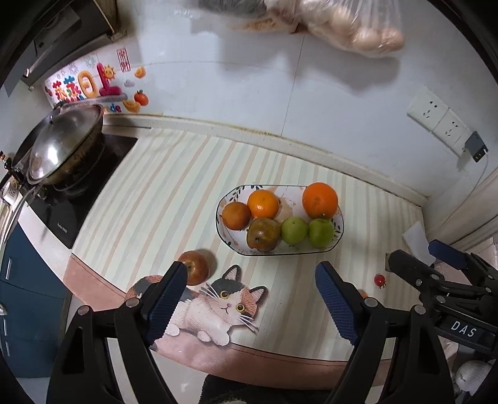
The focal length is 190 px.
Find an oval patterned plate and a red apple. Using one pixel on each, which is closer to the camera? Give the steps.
Oval patterned plate: at (337, 236), depth ≈ 38.2 cm
Red apple: at (195, 267), depth ≈ 30.2 cm
Comparison: 30.2 < 38.2
Answer: red apple
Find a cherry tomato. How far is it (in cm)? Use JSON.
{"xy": [379, 279], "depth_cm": 34.6}
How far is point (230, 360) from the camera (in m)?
0.28
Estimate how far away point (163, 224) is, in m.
0.39
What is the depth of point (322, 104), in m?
0.36
